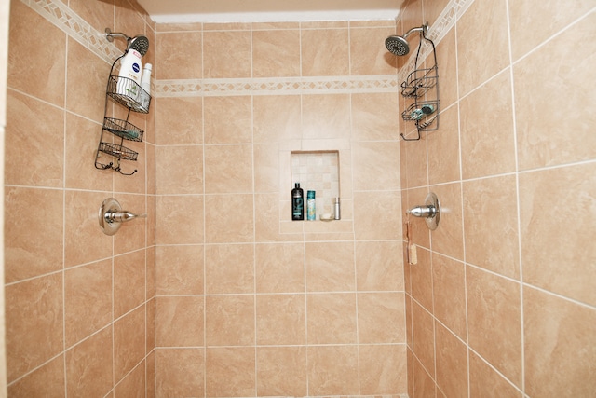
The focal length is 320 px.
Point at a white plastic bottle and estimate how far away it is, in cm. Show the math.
Location: (129, 75)
Endpoints: (128, 96), (132, 48)
Apparent span = sqrt((132 - 128)^2 + (96 - 48)^2) = 48 px
True span: about 21.8 cm
Depth = focal length * true span / apparent span = 320 * 21.8 / 48 = 145.3 cm
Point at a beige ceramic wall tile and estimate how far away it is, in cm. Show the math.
Location: (491, 321)
Endpoints: (482, 270), (516, 385)
Apparent span = sqrt((516 - 482)^2 + (385 - 270)^2) = 120 px
True span: about 40.4 cm
Depth = focal length * true span / apparent span = 320 * 40.4 / 120 = 107.7 cm
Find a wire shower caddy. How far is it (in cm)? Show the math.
Location: (422, 93)
Endpoints: (419, 139), (425, 29)
Apparent span = sqrt((425 - 419)^2 + (139 - 29)^2) = 110 px
True span: about 51.5 cm
Depth = focal length * true span / apparent span = 320 * 51.5 / 110 = 149.8 cm
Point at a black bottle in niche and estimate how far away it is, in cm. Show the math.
Location: (297, 202)
Endpoints: (297, 183), (298, 219)
Apparent span = sqrt((298 - 297)^2 + (219 - 183)^2) = 36 px
True span: about 21.6 cm
Depth = focal length * true span / apparent span = 320 * 21.6 / 36 = 192.0 cm
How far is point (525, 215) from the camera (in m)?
0.975
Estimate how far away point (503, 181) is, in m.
1.050
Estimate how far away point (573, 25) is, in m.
0.839
